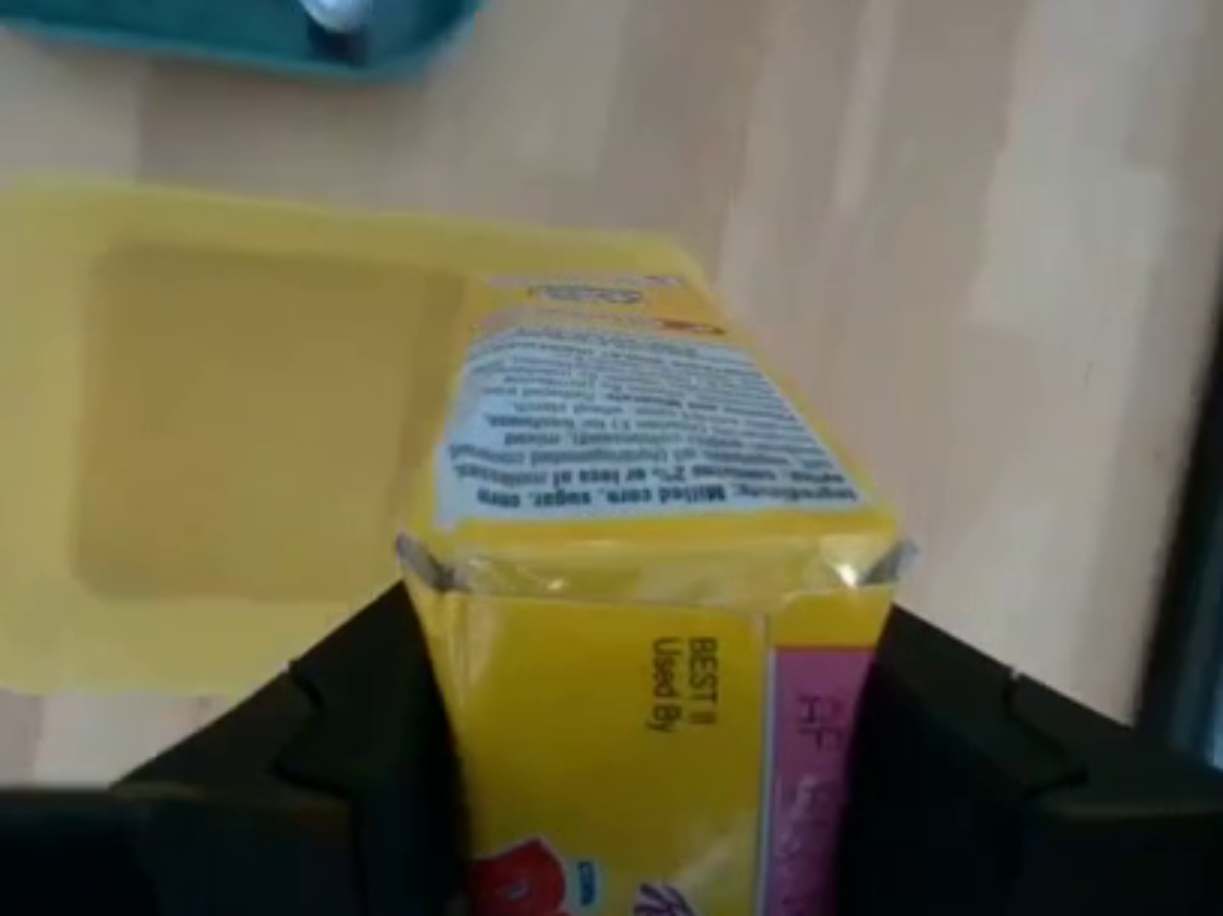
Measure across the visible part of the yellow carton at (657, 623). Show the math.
Actual size ≈ 3.5 cm
Edges: (425, 623), (881, 623)
Size in pixels = 881 - 425 = 456 px
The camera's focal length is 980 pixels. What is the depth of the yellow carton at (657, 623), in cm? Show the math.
Depth = focal length × actual size / size in pixels = 980 × 3.5 / 456 = 7.5 cm
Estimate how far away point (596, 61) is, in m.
0.316
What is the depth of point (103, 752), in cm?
30.6
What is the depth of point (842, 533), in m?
0.073
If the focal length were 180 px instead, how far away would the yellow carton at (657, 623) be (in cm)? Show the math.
Depth = focal length × actual size / size in pixels = 180 × 3.5 / 456 = 1.4 cm
